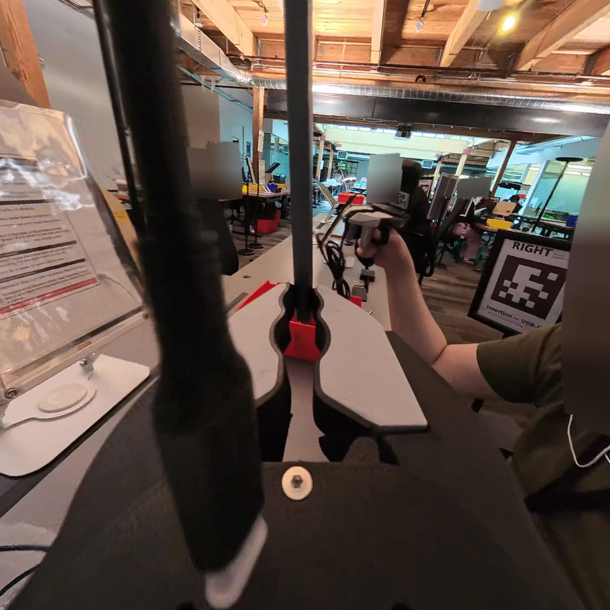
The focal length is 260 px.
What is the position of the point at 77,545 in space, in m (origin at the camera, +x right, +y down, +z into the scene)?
(-0.040, 0.043, 0.045)

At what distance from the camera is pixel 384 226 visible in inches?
17.46

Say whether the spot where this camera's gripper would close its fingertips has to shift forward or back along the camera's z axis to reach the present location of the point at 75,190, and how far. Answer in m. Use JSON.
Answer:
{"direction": "forward", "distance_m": 0.233}

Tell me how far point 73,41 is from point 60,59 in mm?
384

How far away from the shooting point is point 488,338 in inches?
89.85

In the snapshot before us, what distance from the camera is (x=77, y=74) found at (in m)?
3.865

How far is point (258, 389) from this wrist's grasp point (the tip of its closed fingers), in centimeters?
7.9

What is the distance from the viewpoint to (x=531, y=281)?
0.744m

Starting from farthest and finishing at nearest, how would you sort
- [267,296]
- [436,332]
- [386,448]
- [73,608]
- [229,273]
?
1. [229,273]
2. [436,332]
3. [267,296]
4. [386,448]
5. [73,608]

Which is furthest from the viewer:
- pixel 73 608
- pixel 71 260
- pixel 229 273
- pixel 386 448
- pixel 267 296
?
pixel 229 273

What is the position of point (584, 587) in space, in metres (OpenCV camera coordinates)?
(0.306, 0.309, 0.280)

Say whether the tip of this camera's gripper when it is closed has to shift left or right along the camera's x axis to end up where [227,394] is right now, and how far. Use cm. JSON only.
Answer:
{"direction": "left", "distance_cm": 1.7}

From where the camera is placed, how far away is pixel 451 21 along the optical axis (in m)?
3.959

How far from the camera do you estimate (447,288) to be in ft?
10.910

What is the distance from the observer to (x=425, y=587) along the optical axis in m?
0.038

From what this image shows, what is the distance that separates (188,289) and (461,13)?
20.166 ft

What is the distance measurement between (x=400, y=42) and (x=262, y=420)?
6.799 meters

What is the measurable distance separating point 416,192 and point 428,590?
0.530m

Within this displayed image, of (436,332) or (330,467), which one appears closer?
(330,467)

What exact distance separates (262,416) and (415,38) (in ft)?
22.047

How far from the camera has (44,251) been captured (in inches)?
13.24

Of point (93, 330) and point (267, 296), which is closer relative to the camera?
point (267, 296)

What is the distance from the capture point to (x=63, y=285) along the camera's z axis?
0.352 m

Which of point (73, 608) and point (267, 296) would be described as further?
point (267, 296)

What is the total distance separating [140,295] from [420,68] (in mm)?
6593

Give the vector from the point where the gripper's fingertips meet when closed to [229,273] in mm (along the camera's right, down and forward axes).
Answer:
(-407, -162, 1244)

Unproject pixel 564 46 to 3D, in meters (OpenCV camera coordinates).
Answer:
(4.193, -4.178, 4.132)
